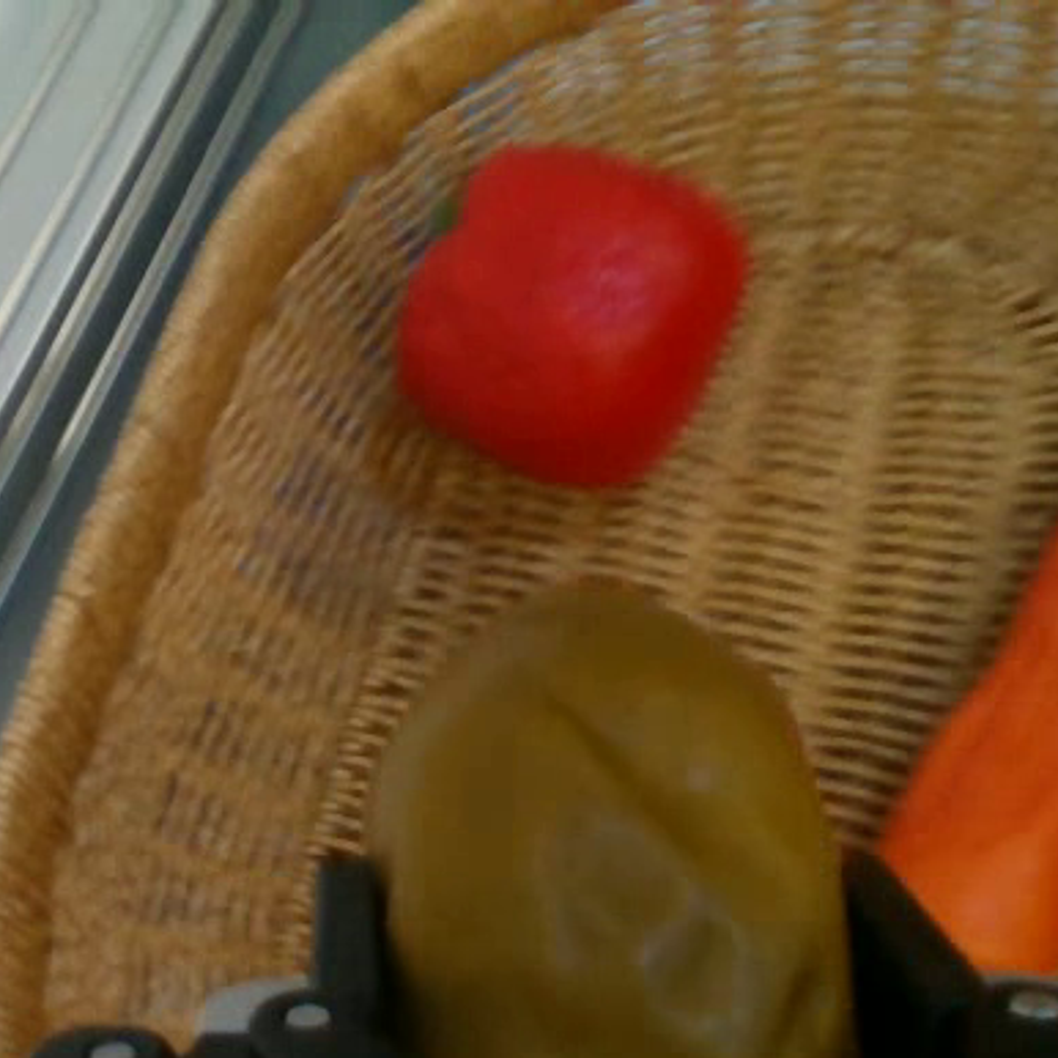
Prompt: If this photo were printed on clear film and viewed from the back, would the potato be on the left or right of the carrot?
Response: Right

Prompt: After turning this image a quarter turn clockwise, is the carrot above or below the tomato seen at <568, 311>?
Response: Below

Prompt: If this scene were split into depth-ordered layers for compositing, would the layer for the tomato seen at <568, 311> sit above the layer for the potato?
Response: No

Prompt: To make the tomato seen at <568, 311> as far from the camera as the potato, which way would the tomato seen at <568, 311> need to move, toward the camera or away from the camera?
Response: Toward the camera

